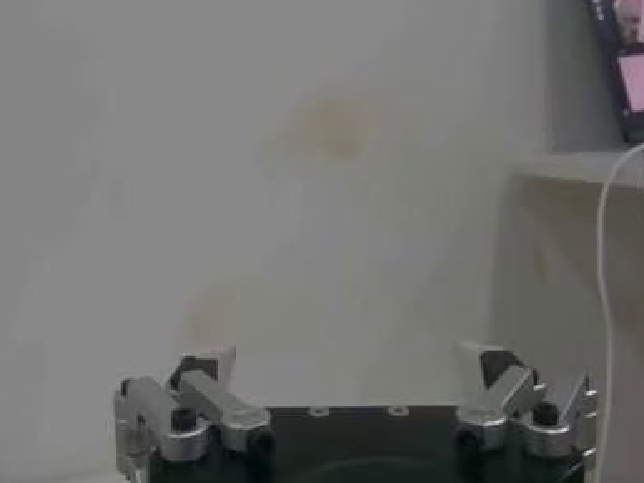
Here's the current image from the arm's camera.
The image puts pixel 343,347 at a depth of 61.0 centimeters.
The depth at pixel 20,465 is 56.2 centimeters.
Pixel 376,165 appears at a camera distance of 59.2 centimeters.
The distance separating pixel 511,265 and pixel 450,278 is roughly 7.7 centimeters.
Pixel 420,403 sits 63.6 centimeters from the camera.
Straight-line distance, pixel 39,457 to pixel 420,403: 41.2 centimeters.
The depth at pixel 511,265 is 63.6 centimeters.
